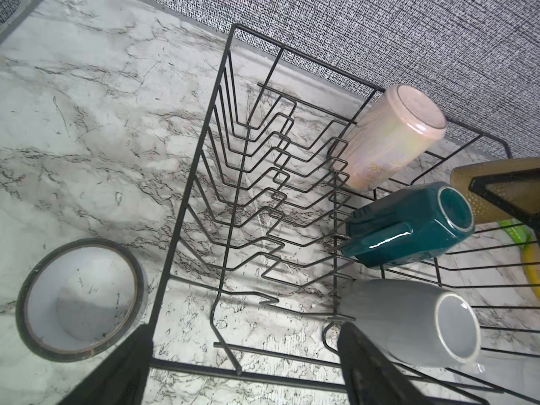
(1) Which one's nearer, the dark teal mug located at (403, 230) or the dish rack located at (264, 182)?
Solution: the dark teal mug
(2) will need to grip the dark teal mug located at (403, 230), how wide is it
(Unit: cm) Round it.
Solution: 8 centimeters
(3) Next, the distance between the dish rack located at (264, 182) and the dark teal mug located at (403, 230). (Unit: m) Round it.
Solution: 0.18 meters
